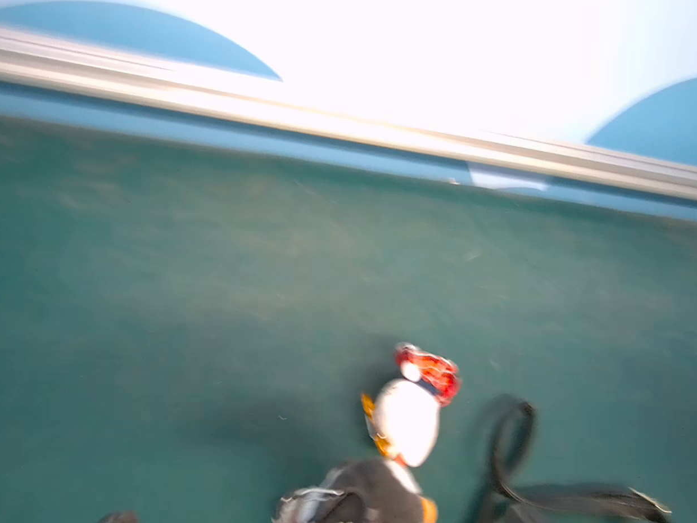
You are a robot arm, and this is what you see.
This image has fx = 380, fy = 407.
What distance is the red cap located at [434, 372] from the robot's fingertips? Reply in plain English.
About 0.211 m.
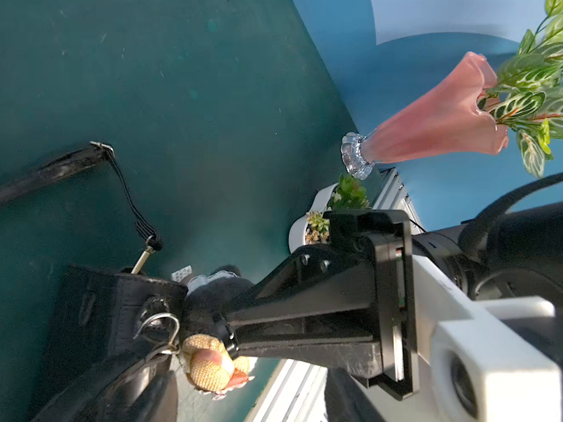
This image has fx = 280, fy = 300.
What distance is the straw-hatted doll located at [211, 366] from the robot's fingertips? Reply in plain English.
About 0.066 m.
